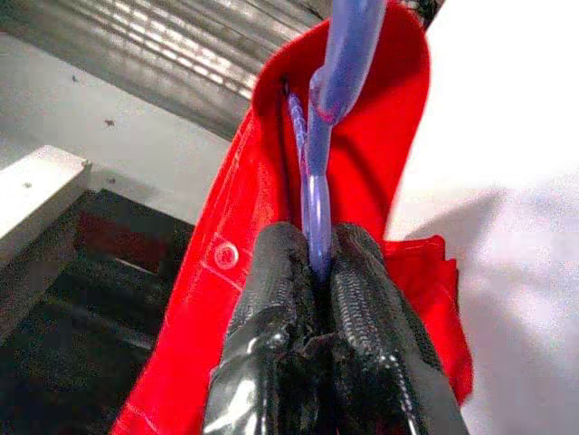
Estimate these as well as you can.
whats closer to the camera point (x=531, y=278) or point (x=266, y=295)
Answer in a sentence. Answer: Looking at point (x=531, y=278) and point (x=266, y=295), what sits nearer the lens is point (x=266, y=295).
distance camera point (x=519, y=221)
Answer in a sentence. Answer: The distance between the lens and point (x=519, y=221) is 232 mm.
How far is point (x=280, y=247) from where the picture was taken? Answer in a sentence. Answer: The camera depth at point (x=280, y=247) is 75 mm.
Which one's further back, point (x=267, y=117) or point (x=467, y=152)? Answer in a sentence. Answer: When point (x=267, y=117) and point (x=467, y=152) are compared by camera distance, the farther is point (x=467, y=152).
